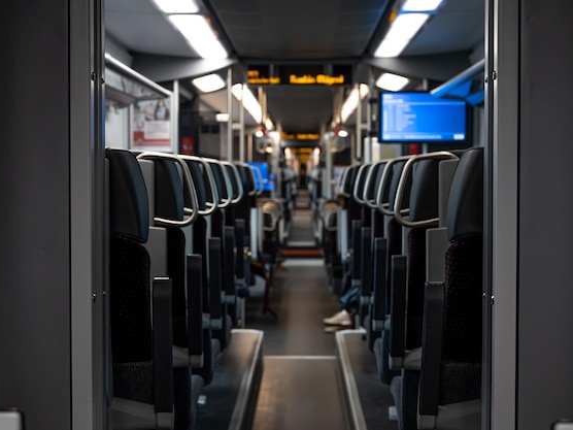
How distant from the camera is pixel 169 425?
116 inches

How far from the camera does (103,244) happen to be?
2.48 meters

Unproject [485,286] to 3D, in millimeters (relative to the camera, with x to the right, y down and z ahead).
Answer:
(585, 209, 2389)

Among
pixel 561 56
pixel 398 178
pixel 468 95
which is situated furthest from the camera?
pixel 468 95

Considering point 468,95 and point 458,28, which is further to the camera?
point 458,28

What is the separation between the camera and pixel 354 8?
7.58m

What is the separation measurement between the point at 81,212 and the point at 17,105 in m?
0.34

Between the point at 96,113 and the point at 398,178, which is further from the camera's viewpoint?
the point at 398,178

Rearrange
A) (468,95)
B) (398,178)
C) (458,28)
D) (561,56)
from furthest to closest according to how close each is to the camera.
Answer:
(458,28) > (468,95) > (398,178) > (561,56)

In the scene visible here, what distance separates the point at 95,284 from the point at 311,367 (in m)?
4.15

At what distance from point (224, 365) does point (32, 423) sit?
318cm

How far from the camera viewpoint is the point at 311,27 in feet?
28.0

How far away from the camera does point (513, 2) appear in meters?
2.25

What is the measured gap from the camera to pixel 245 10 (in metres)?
7.78

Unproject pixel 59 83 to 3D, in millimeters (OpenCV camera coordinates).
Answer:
(-623, -362, 2242)

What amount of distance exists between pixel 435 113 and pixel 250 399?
12.3ft

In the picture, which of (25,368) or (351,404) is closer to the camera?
(25,368)

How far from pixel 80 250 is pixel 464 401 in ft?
5.25

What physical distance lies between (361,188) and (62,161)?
4177 millimetres

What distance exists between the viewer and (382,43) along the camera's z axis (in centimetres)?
883

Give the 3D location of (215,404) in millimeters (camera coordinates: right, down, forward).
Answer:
(-389, 1046, 4504)

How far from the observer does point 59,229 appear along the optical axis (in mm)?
2256

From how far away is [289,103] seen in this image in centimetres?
1877
